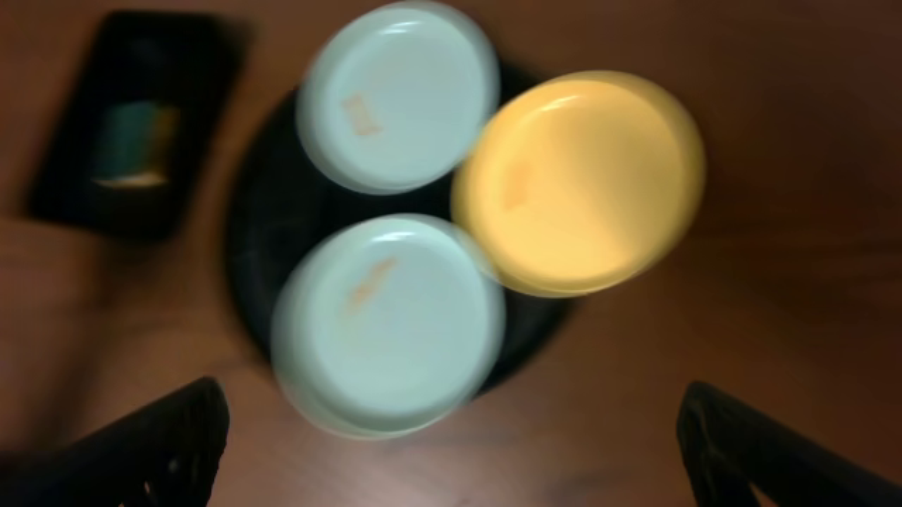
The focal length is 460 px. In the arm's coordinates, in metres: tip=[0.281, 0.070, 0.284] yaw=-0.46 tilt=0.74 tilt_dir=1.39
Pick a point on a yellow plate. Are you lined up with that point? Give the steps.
Yellow plate: at (581, 176)
Going straight down, the gripper lands at: (537, 391)
Gap right in the image ≈ 0.045 m
Gap up in the image ≈ 0.173 m
Image right, in the arm's axes = (cos(yaw), sin(yaw)) = (cos(-0.46), sin(-0.46)) = (0.896, -0.444)
Image up, in the arm's axes = (-sin(yaw), cos(yaw)) = (0.444, 0.896)
Move = gap right × image right + gap up × image up = 0.045 × (0.896, -0.444) + 0.173 × (0.444, 0.896) = (0.117, 0.135) m
Goal = tip + move = (0.281, 0.070) + (0.117, 0.135) = (0.398, 0.205) m
Length of the move = √(0.117² + 0.135²) = 0.179 m
Lined up (within 0.02 m)? 0.179 ≥ 0.02, so no
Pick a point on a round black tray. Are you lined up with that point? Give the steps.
Round black tray: at (289, 209)
Going straight down, the gripper lands at: (537, 391)
Gap right in the image ≈ -0.237 m
Gap up in the image ≈ 0.173 m
Image right, in the arm's axes = (cos(yaw), sin(yaw)) = (cos(-0.46), sin(-0.46)) = (0.896, -0.444)
Image up, in the arm's axes = (-sin(yaw), cos(yaw)) = (0.444, 0.896)
Move = gap right × image right + gap up × image up = -0.237 × (0.896, -0.444) + 0.173 × (0.444, 0.896) = (-0.136, 0.260) m
Goal = tip + move = (0.281, 0.070) + (-0.136, 0.260) = (0.145, 0.330) m
Length of the move = √((-0.136)² + 0.260²) = 0.293 m
Lined up (within 0.02 m)? 0.293 ≥ 0.02, so no
